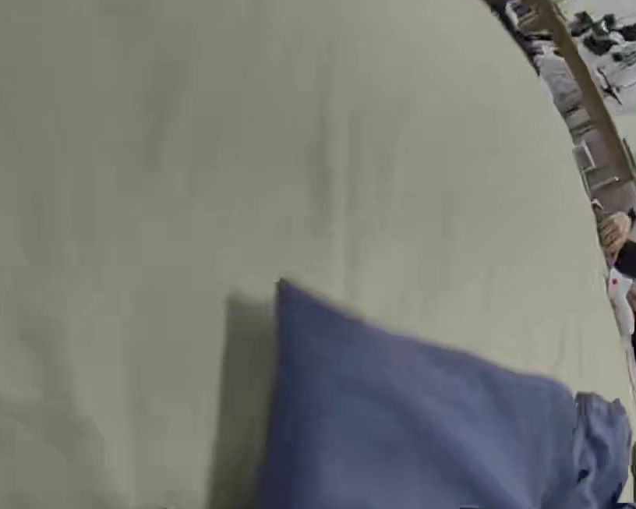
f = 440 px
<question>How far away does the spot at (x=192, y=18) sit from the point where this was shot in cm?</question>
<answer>17.0 cm</answer>
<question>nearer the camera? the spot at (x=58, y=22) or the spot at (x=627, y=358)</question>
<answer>the spot at (x=58, y=22)</answer>
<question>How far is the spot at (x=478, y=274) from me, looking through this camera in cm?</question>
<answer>27.6 cm</answer>
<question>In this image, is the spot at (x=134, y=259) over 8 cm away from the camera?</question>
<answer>yes</answer>
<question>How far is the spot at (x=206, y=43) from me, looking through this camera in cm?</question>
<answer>17.0 cm</answer>
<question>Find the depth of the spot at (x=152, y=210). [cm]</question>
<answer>12.8 cm</answer>
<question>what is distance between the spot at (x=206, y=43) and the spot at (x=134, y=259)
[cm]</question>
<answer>10.3 cm</answer>
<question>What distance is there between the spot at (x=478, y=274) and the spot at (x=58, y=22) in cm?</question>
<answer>26.1 cm</answer>
